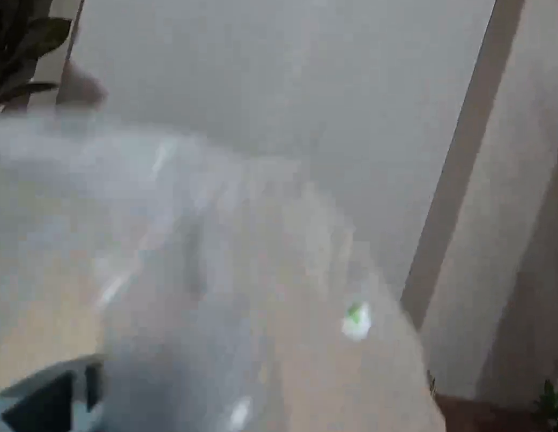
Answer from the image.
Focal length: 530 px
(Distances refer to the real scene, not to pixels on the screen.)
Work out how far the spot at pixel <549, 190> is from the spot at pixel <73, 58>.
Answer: Approximately 174 cm.
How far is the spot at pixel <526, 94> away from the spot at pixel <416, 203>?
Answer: The distance is about 60 cm.
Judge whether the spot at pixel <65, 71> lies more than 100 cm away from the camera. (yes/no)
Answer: Yes
